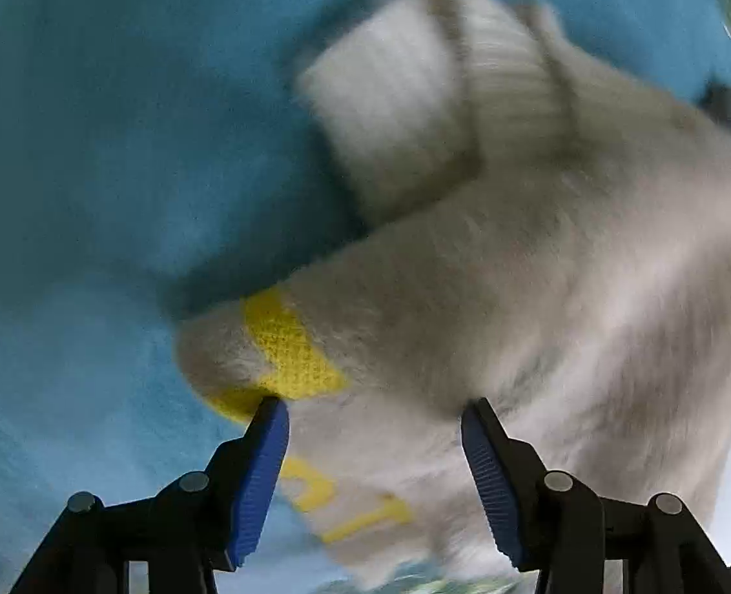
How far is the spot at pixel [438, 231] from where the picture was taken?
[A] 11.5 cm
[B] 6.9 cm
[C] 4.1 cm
A
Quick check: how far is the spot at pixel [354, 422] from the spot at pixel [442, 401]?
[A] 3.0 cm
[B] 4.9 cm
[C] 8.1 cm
A
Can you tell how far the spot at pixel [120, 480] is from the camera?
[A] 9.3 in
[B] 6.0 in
B
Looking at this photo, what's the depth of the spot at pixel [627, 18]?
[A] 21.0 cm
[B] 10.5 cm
B
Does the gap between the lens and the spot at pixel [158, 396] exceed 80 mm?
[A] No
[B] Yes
B
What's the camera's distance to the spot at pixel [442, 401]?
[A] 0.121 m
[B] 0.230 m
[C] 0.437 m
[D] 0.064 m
A
